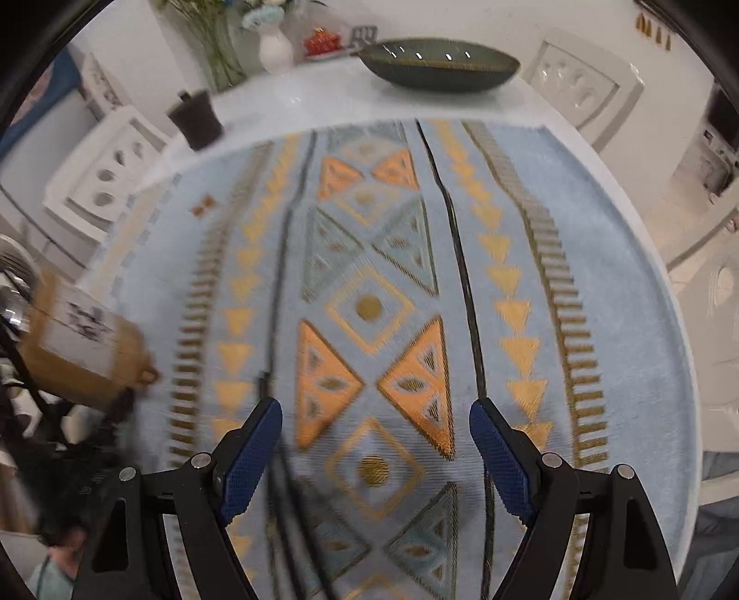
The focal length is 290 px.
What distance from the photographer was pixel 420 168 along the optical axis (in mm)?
241

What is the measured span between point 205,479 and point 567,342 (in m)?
0.202

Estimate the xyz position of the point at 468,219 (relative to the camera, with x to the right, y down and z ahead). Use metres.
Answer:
(0.074, -0.081, 0.197)

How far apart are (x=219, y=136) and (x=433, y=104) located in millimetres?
349

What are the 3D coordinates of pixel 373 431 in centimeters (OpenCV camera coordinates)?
(0.1, 6.0, 15.3)

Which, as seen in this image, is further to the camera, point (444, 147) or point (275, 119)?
point (275, 119)

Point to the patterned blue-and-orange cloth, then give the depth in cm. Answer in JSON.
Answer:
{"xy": [522, 221], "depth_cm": 19.1}

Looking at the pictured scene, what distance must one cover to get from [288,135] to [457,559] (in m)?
0.462

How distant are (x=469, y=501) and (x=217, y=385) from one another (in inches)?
6.99

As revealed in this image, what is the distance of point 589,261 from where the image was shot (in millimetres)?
174

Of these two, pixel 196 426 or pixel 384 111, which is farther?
pixel 384 111

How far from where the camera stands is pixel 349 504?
13.8 centimetres

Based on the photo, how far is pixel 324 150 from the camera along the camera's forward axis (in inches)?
10.82

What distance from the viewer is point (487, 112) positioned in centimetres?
29.3

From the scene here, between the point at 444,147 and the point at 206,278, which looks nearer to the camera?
the point at 206,278

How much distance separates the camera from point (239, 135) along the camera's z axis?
13.34 inches

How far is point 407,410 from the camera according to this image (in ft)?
0.510

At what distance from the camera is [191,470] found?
63mm
